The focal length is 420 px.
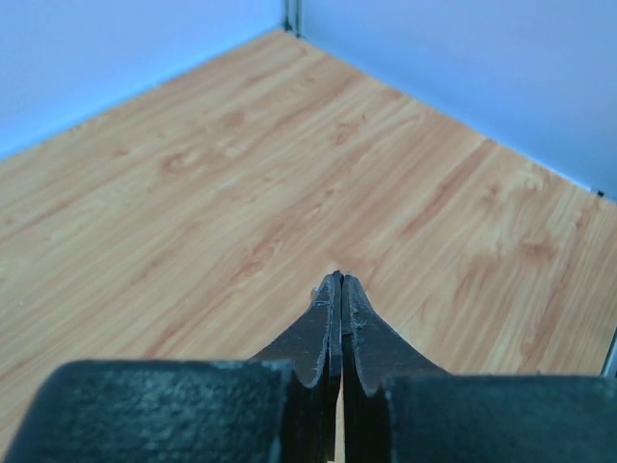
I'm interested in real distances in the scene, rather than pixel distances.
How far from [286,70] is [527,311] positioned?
0.529m

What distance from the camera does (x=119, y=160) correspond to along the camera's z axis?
1.850ft

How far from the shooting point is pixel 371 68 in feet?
2.588

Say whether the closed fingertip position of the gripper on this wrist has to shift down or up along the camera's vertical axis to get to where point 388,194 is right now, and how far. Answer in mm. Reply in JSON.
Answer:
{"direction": "up", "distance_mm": 68}

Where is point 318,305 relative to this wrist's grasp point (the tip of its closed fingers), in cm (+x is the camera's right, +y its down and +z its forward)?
(-0.9, 0.1, -3.6)

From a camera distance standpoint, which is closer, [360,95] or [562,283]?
[562,283]

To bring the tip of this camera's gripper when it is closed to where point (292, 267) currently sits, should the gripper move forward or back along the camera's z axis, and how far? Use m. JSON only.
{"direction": "forward", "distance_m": 0.323}

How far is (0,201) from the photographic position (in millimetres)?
515

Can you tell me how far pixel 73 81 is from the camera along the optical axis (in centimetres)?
59.2

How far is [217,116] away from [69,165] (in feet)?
0.667

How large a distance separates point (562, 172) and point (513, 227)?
0.724ft

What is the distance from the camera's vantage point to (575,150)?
620mm

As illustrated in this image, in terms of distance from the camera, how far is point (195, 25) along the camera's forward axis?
2.258ft

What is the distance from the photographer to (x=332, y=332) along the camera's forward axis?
0.305ft

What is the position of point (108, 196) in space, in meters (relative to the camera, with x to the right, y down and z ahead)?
(-0.241, -0.042, 0.526)

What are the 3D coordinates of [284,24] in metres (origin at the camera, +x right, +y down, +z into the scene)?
(-0.046, -0.412, 0.837)

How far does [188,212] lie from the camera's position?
0.515 m

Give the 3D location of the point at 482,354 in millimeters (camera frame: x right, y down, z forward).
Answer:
(180, 127, 414)

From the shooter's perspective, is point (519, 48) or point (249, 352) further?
point (519, 48)

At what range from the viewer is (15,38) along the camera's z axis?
517 millimetres

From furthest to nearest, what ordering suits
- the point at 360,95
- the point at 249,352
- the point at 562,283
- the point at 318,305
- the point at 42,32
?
the point at 360,95 → the point at 42,32 → the point at 562,283 → the point at 249,352 → the point at 318,305

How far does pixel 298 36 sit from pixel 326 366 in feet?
2.879

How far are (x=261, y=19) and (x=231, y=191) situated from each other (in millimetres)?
427

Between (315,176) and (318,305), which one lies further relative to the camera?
(315,176)

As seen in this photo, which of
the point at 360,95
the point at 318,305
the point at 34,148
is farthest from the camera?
the point at 360,95

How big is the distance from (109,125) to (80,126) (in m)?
0.038

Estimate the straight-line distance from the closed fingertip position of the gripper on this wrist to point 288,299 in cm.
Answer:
30.5
